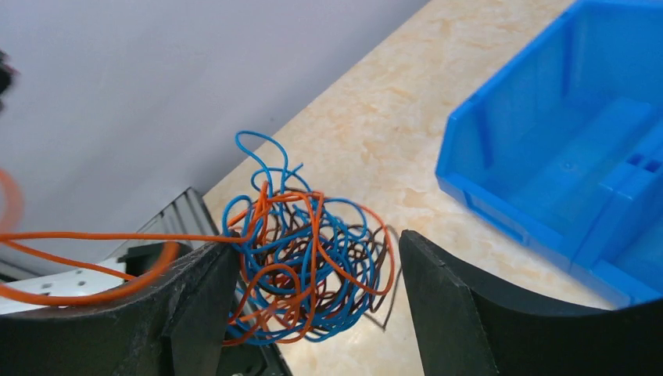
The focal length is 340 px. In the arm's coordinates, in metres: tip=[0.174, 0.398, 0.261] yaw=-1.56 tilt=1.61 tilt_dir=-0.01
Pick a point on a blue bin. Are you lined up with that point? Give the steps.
Blue bin: at (551, 160)
Going straight down, the gripper lands at: (431, 372)
Gap right in the picture ≈ 0.178 m
Gap up in the picture ≈ 0.192 m
Picture right, in the arm's axes = (cos(yaw), sin(yaw)) = (cos(-1.56), sin(-1.56)) = (0.011, -1.000)
Picture up, in the arm's axes = (-sin(yaw), cos(yaw)) = (1.000, 0.011)
Move = gap right × picture right + gap up × picture up = 0.178 × (0.011, -1.000) + 0.192 × (1.000, 0.011) = (0.194, -0.176) m
Goal = tip + move = (0.174, 0.398) + (0.194, -0.176) = (0.368, 0.222) m
Length of the move = √(0.194² + (-0.176)²) = 0.262 m
Lined up (within 0.02 m)? 0.262 ≥ 0.02, so no
